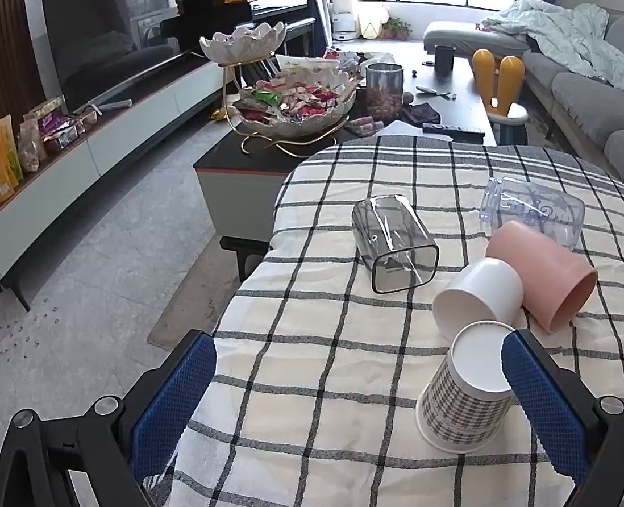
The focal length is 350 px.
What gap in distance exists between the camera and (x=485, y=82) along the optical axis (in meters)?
1.131

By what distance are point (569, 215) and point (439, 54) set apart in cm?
119.1

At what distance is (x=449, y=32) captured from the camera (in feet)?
6.367

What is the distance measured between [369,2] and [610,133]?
400.1cm

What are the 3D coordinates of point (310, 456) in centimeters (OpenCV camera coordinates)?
(-0.6, 14.9, 22.6)

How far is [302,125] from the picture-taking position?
2.135 feet

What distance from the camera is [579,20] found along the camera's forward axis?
1445 mm

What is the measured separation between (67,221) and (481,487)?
1538mm

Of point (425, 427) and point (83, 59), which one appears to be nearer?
point (425, 427)

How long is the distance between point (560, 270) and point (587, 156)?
1.229 meters

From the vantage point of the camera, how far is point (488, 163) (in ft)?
1.571

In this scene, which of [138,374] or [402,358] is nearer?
[402,358]

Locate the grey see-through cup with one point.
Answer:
[394, 243]

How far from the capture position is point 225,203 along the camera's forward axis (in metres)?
0.797

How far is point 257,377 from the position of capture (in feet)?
0.922

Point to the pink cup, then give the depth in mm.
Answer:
(545, 277), 247 mm

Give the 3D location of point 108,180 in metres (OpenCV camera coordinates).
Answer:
(-0.935, -0.310, 1.367)

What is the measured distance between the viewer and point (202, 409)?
0.260 metres

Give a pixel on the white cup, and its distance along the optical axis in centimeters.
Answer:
[479, 300], 23.3 centimeters

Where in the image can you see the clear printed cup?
(533, 212)

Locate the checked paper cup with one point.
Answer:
(468,397)
